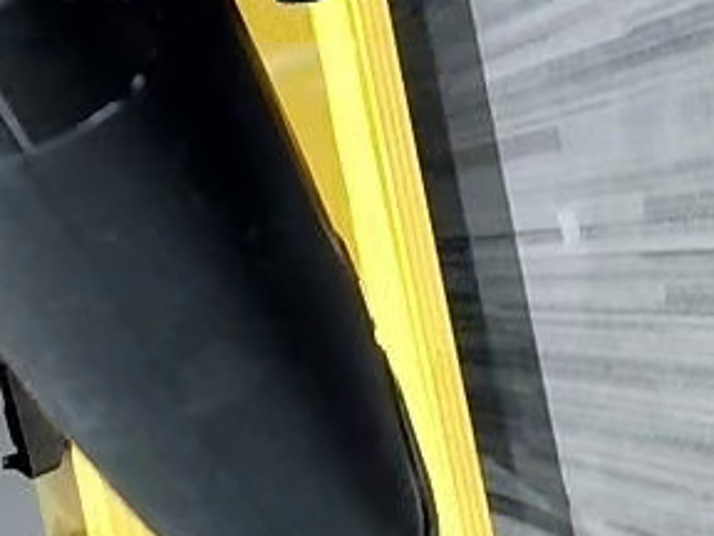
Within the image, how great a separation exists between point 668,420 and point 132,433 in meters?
0.940

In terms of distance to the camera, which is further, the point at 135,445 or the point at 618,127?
the point at 618,127

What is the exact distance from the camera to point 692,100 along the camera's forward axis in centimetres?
79.8

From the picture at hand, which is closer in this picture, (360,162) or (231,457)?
(231,457)

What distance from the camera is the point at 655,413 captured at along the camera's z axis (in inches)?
36.57

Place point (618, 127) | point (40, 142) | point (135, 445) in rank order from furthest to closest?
point (618, 127)
point (135, 445)
point (40, 142)

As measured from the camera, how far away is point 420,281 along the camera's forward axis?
0.915 m

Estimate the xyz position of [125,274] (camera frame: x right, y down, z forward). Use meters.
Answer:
(-0.019, 0.000, 0.060)

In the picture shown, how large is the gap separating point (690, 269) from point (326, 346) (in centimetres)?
85.9

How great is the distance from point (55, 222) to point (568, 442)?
1.067 m

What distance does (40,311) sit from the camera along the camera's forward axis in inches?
2.47

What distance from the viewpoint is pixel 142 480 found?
0.269 ft

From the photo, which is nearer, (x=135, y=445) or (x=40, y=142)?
(x=40, y=142)

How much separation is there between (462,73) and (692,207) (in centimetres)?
37.7

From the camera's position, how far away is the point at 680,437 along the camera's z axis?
2.992 feet

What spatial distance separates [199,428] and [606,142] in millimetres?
897

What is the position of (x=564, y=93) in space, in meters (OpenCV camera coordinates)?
(0.254, -0.219, 0.927)

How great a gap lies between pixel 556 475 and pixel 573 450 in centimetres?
5.7

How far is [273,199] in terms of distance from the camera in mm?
65

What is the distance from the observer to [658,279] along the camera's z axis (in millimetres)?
883

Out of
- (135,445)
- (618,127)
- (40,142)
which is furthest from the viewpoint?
(618,127)

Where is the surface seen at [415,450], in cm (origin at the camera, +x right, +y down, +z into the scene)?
(0.8, 2.5, 10.8)

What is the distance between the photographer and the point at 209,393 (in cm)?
6.8
